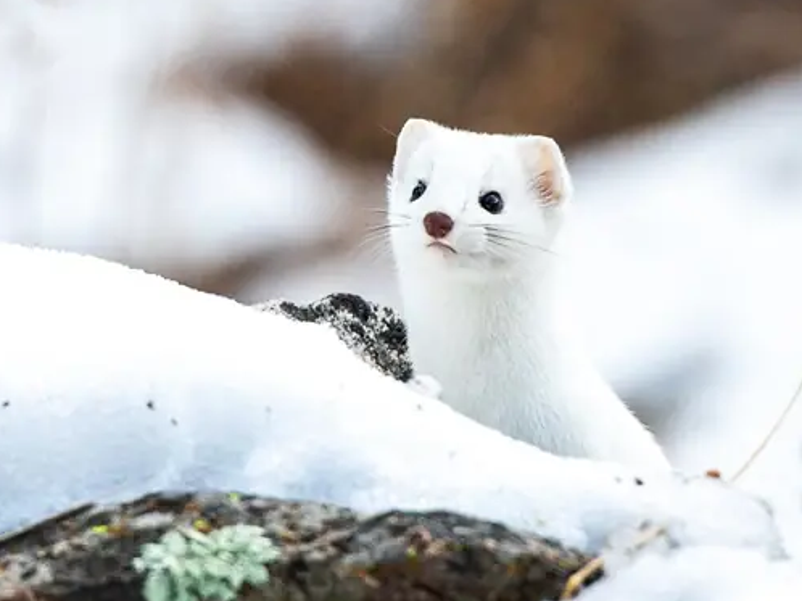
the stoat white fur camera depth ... 65 cm.
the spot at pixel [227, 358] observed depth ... 51 cm.
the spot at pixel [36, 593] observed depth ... 48 cm.
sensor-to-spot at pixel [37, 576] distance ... 49 cm.
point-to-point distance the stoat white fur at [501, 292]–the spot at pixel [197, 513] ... 18 cm.
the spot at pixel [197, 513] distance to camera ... 49 cm.
